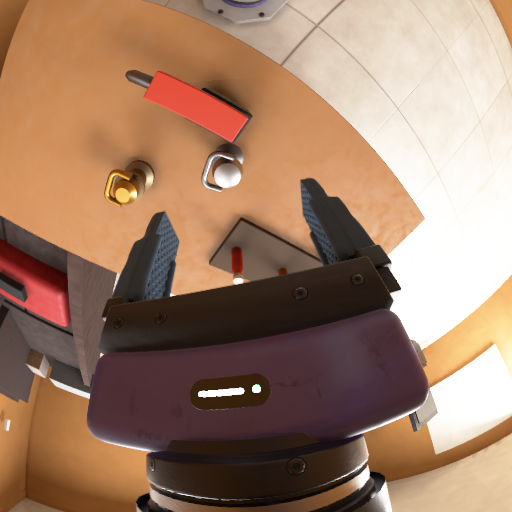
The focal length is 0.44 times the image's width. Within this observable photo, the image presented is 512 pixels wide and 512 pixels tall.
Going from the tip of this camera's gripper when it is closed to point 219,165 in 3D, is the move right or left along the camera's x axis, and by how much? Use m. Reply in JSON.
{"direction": "left", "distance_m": 0.032}

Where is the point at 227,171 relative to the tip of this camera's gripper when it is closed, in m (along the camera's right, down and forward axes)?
(-0.022, -0.076, 0.119)

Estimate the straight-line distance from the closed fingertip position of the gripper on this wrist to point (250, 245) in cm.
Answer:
29.9

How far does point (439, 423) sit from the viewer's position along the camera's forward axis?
2.321 m

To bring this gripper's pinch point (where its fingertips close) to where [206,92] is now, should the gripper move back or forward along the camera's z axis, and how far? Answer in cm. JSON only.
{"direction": "forward", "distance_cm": 5.6}

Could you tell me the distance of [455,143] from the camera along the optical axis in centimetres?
96.0

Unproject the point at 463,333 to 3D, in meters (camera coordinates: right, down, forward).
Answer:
(3.935, 1.470, 2.818)

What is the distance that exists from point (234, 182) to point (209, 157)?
0.152ft

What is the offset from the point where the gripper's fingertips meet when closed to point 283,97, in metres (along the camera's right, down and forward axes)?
(0.055, -0.208, 0.130)

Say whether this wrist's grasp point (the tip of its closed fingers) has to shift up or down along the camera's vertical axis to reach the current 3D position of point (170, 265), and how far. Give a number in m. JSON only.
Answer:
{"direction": "down", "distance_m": 0.036}

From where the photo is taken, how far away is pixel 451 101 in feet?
2.532

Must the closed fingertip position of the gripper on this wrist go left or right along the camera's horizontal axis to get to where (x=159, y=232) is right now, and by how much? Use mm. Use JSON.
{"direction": "left", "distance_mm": 44}

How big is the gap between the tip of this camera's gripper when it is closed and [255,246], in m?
0.303

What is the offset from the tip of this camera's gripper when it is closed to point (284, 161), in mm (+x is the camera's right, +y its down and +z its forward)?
(62, -127, 203)

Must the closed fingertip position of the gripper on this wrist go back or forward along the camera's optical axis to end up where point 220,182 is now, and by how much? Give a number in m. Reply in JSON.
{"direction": "forward", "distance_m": 0.129}

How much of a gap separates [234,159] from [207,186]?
0.050 m

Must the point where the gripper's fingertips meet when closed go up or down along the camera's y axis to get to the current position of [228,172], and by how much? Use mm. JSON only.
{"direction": "up", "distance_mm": 75}

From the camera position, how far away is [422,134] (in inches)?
37.24

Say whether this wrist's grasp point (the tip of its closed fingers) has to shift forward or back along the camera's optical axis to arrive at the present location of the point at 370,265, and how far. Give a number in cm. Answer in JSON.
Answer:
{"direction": "back", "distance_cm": 8.5}
